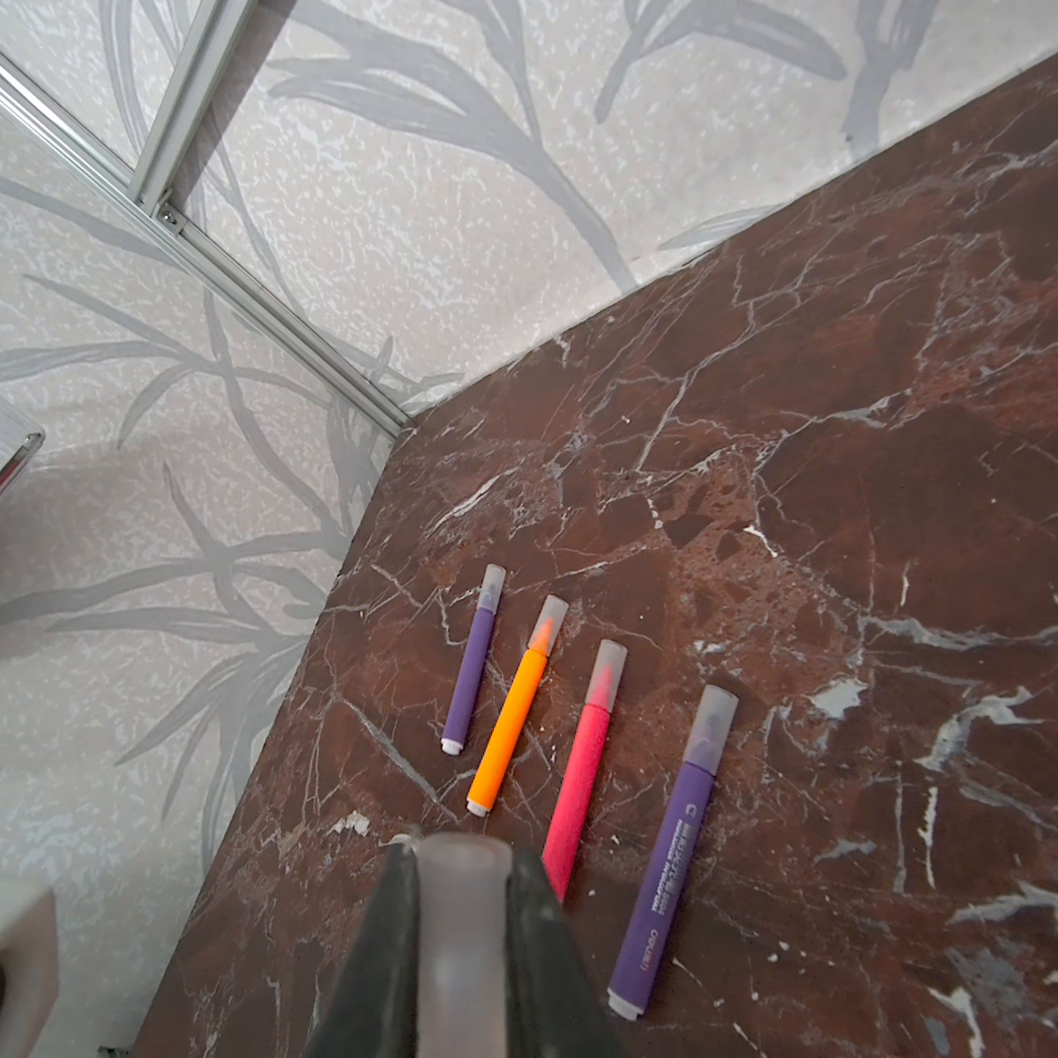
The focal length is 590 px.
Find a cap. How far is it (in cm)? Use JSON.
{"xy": [459, 907], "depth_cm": 7.8}
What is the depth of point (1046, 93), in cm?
33.2
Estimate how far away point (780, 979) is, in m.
0.22
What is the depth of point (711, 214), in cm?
51.2
